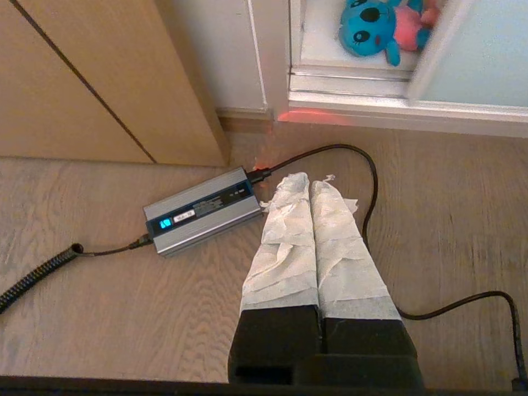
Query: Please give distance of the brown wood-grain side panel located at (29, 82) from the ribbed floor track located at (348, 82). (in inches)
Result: ~23 inches
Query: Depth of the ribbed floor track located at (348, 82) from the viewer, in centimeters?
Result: ~78 centimeters
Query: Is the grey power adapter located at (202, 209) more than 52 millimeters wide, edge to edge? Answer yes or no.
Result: yes
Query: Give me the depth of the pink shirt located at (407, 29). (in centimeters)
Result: ~73 centimeters
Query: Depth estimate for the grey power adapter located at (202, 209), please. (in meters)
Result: ~0.72 meters
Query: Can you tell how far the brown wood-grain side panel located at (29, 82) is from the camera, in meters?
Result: ~0.54 meters
